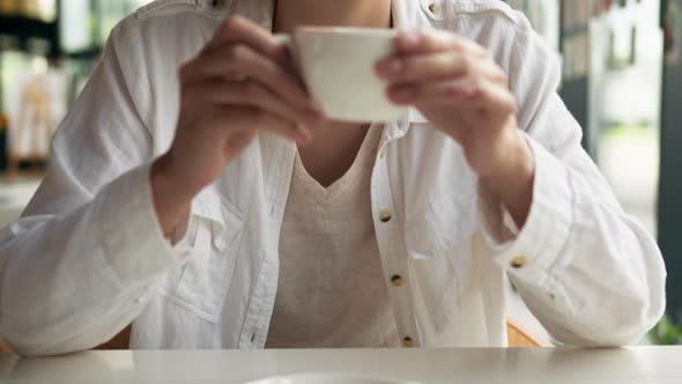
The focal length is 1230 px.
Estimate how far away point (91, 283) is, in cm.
113.7
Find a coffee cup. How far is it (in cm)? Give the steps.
Position in the image: (345, 71)
Opposite edges: (298, 28), (397, 119)
Size in pixels = sqrt((397 - 298)^2 + (119 - 28)^2) = 134 px
Physical size ≈ 9.8 cm
Depth = focal length * physical size / size in pixels = 1230 * 9.8 / 134 = 90.0 cm
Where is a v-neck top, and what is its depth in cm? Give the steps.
Position in the image: (331, 264)
Opposite edges: (326, 347), (370, 127)
Size in pixels = sqrt((370 - 326)^2 + (347 - 127)^2) = 224 px
Physical size ≈ 26.9 cm
Depth = focal length * physical size / size in pixels = 1230 * 26.9 / 224 = 147.7 cm
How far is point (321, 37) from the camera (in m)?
0.893
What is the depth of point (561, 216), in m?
1.126
